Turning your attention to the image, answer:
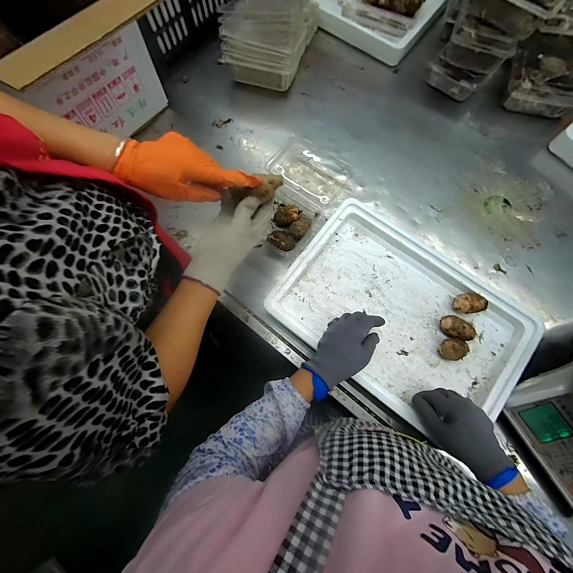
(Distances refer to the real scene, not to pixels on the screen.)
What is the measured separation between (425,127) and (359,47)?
0.295 meters

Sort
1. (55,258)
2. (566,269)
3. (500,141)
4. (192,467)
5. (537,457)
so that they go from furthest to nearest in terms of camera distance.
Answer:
(500,141) > (566,269) > (537,457) > (192,467) > (55,258)

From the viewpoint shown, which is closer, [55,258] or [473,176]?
[55,258]

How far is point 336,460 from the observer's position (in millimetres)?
256

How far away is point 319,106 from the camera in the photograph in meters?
0.737

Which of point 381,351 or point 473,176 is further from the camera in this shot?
point 473,176

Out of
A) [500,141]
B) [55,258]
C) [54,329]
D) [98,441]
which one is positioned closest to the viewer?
[54,329]

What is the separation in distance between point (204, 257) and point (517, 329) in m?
0.594

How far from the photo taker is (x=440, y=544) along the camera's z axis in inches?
7.55

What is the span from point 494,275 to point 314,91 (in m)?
0.639

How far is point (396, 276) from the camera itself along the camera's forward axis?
0.587 m

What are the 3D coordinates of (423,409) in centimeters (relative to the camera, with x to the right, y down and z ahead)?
(22.4, 20.1, 45.8)

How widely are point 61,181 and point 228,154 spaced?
1.604ft

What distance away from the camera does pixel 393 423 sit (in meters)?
0.530

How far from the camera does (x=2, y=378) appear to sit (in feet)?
0.387

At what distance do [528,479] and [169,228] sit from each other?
0.870 m

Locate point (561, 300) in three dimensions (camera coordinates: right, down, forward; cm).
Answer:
(58.3, 3.0, 59.5)

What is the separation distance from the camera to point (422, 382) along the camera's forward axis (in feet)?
1.739

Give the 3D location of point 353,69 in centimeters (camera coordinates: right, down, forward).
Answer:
(18.0, -58.8, 76.0)

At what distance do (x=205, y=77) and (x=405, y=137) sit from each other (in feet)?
2.014

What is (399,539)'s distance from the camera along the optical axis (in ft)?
0.624

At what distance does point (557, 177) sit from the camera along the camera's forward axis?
672 mm

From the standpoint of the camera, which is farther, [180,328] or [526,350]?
[526,350]
